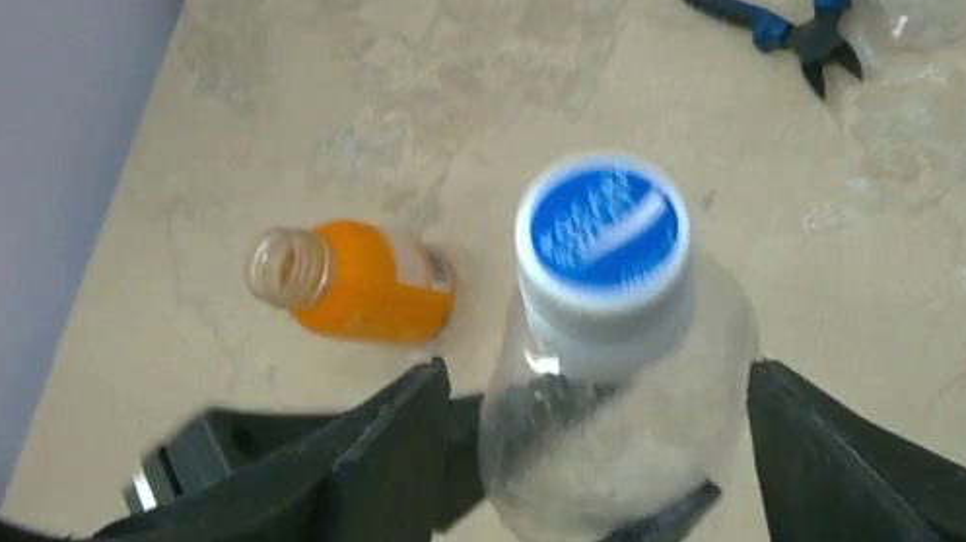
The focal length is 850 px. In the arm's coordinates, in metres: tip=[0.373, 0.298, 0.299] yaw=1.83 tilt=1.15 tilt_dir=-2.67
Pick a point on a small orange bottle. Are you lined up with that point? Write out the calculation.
Small orange bottle: at (358, 282)
Going straight down, the gripper lands at: (670, 407)
Offset right in the image ≈ -0.226 m
Offset up in the image ≈ 0.087 m
Image right, in the arm's axes = (cos(yaw), sin(yaw)) = (cos(1.83), sin(1.83)) = (-0.256, 0.967)
Image up, in the arm's axes = (-sin(yaw), cos(yaw)) = (-0.967, -0.256)
Move = offset right × image right + offset up × image up = -0.226 × (-0.256, 0.967) + 0.087 × (-0.967, -0.256) = (-0.026, -0.241) m
New position = tip + move = (0.373, 0.298) + (-0.026, -0.241) = (0.347, 0.057) m
Distance to move = √((-0.026)² + (-0.241)²) = 0.242 m
Lined up (within 0.02 m)? 0.242 ≥ 0.02, so no
